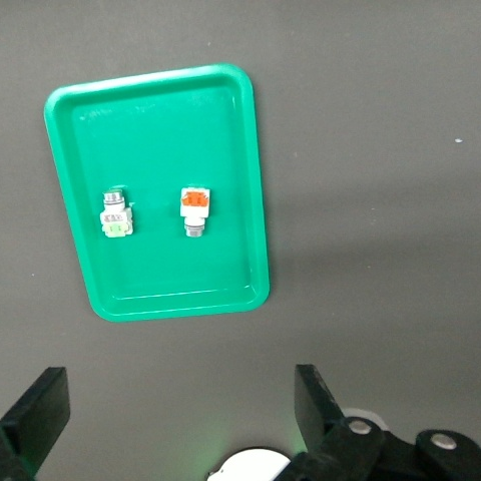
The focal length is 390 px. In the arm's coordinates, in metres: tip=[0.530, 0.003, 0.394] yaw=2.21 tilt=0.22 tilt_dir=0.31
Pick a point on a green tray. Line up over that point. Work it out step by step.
Green tray: at (149, 135)
Spot straight below the gripper: (220, 205)
Error right in the picture ≈ -0.092 m
Error up in the picture ≈ 0.096 m
Picture right, in the arm's axes = (cos(yaw), sin(yaw)) = (cos(2.21), sin(2.21)) = (-0.597, 0.803)
Picture up, in the arm's axes = (-sin(yaw), cos(yaw)) = (-0.803, -0.597)
Move = error right × picture right + error up × picture up = -0.092 × (-0.597, 0.803) + 0.096 × (-0.803, -0.597) = (-0.022, -0.131) m
New position = tip + move = (0.530, 0.003) + (-0.022, -0.131) = (0.508, -0.128) m
Distance to move = √((-0.022)² + (-0.131)²) = 0.133 m
Lined up to begin with (within 0.02 m)? 0.133 ≥ 0.02, so no
